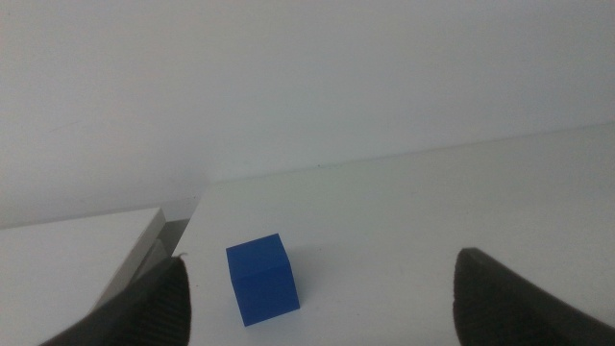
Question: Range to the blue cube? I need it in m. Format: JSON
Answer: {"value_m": 0.359}

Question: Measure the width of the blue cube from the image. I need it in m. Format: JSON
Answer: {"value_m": 0.048}

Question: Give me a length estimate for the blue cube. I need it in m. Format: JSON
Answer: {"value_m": 0.069}

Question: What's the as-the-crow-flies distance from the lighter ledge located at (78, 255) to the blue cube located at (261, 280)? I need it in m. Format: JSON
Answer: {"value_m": 0.307}

